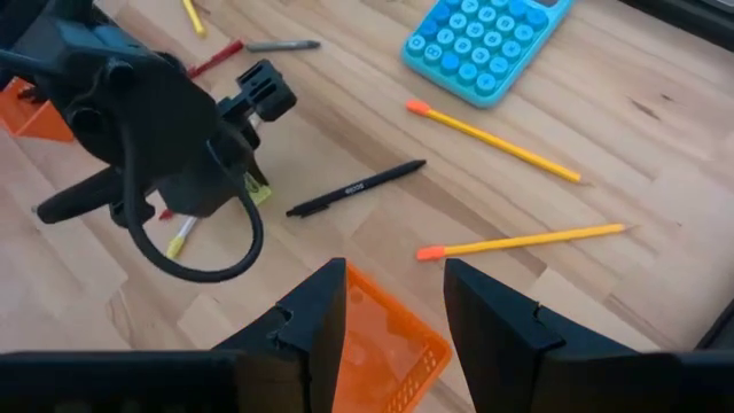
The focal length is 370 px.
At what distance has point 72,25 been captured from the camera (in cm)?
18.4

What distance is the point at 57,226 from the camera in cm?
43.2

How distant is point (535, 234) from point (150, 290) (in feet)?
1.262

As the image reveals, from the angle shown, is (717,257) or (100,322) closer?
(717,257)

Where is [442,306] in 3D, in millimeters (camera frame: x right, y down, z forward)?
(70, 86, 326)

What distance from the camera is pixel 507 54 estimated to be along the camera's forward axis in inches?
13.23

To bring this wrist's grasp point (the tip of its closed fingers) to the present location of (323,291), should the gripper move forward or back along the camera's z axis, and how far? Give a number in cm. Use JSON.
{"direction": "back", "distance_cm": 2.8}

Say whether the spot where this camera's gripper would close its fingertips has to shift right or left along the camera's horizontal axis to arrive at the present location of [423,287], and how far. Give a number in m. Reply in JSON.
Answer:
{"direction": "right", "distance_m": 0.044}

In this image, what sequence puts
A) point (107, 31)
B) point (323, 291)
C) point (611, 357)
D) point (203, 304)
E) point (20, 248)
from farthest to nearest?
point (20, 248)
point (203, 304)
point (107, 31)
point (323, 291)
point (611, 357)

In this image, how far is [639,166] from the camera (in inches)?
12.49

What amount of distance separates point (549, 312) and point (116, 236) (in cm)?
46.2

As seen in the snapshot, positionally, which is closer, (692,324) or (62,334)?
(692,324)

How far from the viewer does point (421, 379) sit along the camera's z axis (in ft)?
0.924

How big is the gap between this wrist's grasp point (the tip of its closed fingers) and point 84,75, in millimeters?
165

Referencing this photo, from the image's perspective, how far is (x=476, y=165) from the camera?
0.347 m

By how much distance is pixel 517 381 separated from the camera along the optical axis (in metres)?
0.066

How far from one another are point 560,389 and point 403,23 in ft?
1.344

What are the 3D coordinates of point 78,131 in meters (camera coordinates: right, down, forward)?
(-0.132, -0.036, 0.170)

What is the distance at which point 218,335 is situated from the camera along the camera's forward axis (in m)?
0.363

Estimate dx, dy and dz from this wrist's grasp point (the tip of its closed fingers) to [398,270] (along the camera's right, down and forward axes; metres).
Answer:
(0.022, 0.037, 0.232)

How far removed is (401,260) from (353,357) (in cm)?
9.6

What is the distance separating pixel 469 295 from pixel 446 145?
0.289 meters

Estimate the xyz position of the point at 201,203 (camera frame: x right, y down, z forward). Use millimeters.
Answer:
(-113, -4, 260)

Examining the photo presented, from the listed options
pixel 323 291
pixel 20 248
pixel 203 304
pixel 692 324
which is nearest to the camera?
pixel 323 291

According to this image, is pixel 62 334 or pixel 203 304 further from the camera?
pixel 62 334

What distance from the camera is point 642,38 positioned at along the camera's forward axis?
0.340m

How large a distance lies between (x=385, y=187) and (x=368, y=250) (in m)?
0.063
